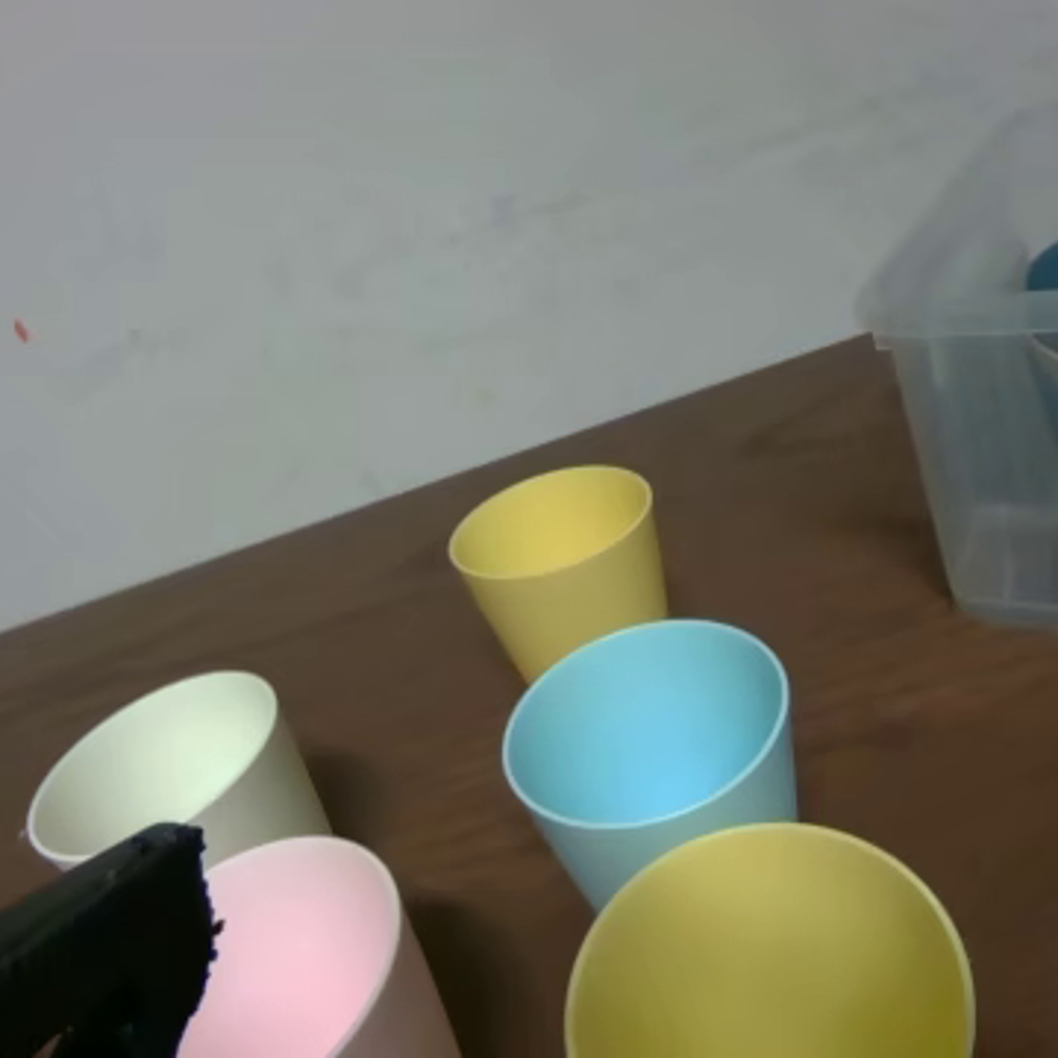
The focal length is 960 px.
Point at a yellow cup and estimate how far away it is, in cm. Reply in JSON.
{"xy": [771, 944], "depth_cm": 22.4}
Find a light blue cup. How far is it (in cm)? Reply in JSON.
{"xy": [648, 750], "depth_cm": 31.0}
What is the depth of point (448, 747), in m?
0.408
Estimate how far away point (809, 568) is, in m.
0.454
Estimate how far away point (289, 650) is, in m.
0.512
